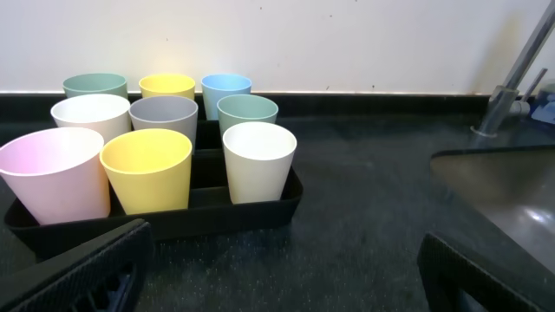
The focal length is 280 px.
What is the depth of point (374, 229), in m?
0.32
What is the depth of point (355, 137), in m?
0.53
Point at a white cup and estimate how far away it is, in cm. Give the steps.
Position in the image: (258, 142)
Endpoints: (258, 122), (264, 200)
Size in the image = sqrt((264 - 258)**2 + (200 - 122)**2) = 78 px
Real size ~ 8.8 cm
Depth = focal length * real size / size in the image = 280 * 8.8 / 78 = 31.6 cm
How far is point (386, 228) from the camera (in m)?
0.33
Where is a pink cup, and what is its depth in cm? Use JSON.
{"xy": [53, 172], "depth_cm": 21.0}
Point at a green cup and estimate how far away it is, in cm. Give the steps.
Position in the image: (241, 107)
Endpoints: (218, 117), (275, 103)
Size in the image = sqrt((275 - 218)**2 + (117 - 103)**2) = 59 px
Real size ~ 7.9 cm
Depth = focal length * real size / size in the image = 280 * 7.9 / 59 = 37.5 cm
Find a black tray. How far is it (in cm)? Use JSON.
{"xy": [212, 216], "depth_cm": 27.2}
